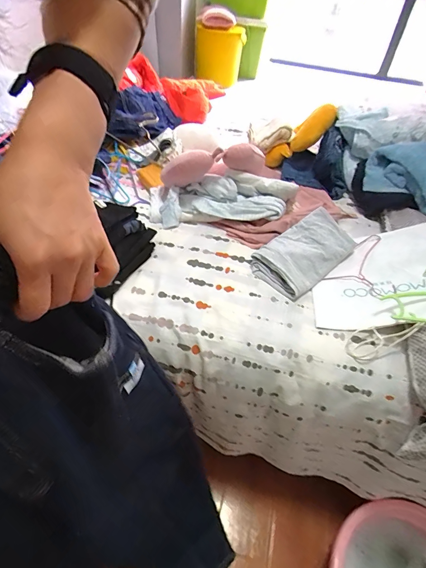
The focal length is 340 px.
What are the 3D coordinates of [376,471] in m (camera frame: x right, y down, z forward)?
(0.393, 0.450, 0.810)

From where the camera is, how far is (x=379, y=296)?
31.08 inches

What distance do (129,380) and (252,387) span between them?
1.313ft

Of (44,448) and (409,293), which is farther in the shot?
(409,293)

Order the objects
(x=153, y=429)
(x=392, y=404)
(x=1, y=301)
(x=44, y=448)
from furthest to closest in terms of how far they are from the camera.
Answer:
(x=392, y=404) → (x=153, y=429) → (x=44, y=448) → (x=1, y=301)

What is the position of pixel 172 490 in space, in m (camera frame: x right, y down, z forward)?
(-0.065, 0.331, 0.542)

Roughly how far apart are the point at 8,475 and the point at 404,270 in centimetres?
89.8

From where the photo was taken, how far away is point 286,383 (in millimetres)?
683

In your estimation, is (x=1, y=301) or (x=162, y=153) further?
(x=162, y=153)

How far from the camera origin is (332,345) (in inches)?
27.56

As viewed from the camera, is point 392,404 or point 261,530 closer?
point 392,404

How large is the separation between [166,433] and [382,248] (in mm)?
744

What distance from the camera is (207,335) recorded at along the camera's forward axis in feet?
2.305

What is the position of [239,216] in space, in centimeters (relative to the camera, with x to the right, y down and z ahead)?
(7.2, -18.4, 91.7)

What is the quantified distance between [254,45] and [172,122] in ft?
3.093

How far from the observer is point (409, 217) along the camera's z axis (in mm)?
979

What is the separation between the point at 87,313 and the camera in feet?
1.016

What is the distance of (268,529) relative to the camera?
96.3 cm

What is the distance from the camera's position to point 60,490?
1.027 feet

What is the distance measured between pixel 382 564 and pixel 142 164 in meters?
1.305

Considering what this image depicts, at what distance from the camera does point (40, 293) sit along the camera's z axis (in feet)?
0.756

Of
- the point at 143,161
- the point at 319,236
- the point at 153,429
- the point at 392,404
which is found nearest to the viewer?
the point at 153,429

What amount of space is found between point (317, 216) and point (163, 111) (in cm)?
87.6
